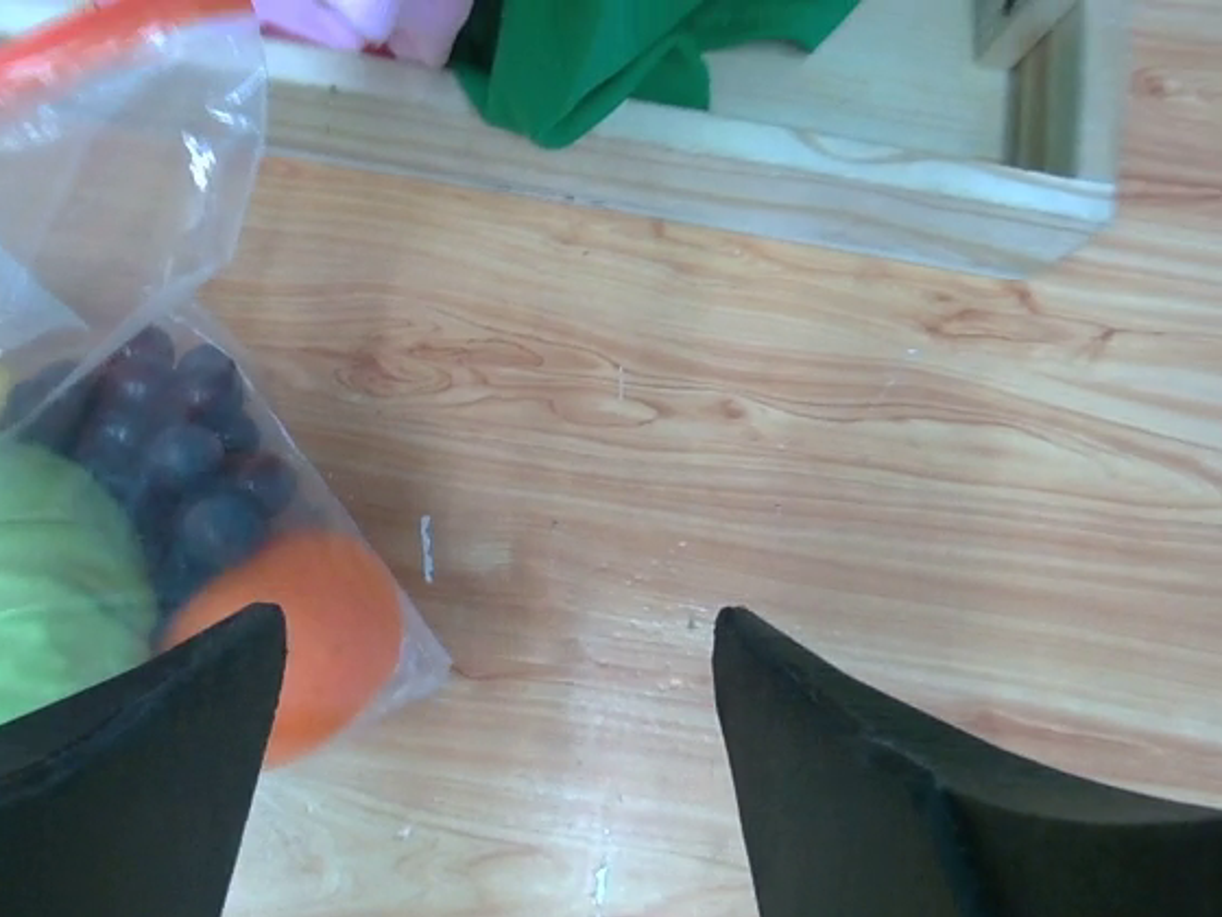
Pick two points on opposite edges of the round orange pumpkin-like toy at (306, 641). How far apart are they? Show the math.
Real size ≈ 5.6 cm
Edges: (241, 566), (364, 708)
Apparent size = √((364 − 241)² + (708 − 566)²) = 188 px
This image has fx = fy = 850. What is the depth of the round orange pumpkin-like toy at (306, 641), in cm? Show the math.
Depth = focal length × real size / apparent size = 850 × 5.6 / 188 = 25.3 cm
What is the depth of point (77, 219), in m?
0.243
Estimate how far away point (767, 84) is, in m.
0.363
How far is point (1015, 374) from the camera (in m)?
0.357
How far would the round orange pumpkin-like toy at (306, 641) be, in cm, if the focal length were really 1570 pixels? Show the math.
Depth = focal length × real size / apparent size = 1570 × 5.6 / 188 = 46.8 cm
